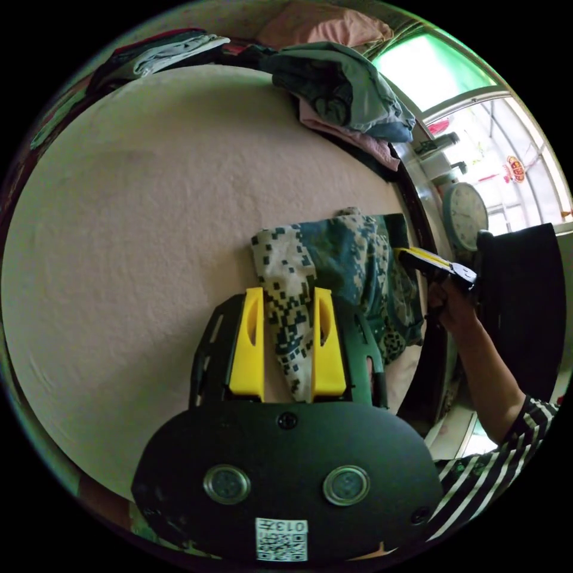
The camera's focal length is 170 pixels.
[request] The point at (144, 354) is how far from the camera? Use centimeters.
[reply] Depth: 12 cm.
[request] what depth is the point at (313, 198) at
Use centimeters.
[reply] I'd estimate 24 cm.
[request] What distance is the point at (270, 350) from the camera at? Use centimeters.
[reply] 17 cm or so.
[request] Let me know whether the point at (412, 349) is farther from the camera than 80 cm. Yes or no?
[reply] no
